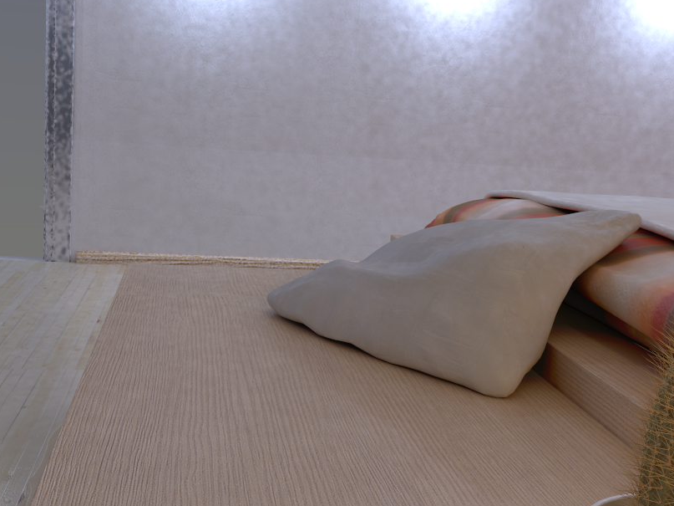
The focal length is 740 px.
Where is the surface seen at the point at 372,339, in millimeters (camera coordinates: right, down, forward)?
(51, 127, 1096)

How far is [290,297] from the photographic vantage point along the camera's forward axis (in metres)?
1.24

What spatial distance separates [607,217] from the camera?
1.18m

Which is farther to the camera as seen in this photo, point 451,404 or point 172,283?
point 172,283

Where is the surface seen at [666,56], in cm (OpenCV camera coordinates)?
(139, -83, 317)

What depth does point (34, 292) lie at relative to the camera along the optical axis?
2.42m

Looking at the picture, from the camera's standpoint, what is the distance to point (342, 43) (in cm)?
291

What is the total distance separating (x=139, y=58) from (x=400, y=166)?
1.12 meters

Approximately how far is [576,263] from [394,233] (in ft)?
6.66

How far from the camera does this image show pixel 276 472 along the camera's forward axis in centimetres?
74

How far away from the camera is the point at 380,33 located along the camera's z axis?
2.93m

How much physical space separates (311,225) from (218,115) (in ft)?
1.90

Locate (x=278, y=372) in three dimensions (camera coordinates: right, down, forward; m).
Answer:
(-0.08, 0.16, 1.02)

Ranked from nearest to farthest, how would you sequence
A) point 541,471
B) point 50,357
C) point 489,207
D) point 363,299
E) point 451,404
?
point 541,471, point 451,404, point 363,299, point 489,207, point 50,357

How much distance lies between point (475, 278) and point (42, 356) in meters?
1.25

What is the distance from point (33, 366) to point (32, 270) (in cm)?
102

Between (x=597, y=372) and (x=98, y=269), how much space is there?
2.21 m

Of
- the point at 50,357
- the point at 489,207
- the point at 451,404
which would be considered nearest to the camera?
the point at 451,404

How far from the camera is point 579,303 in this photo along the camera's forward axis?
1.25 meters

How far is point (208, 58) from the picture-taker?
2.82 metres

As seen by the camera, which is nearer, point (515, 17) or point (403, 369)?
point (403, 369)

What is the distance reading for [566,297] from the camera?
1.28 meters

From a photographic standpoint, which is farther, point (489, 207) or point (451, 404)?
point (489, 207)
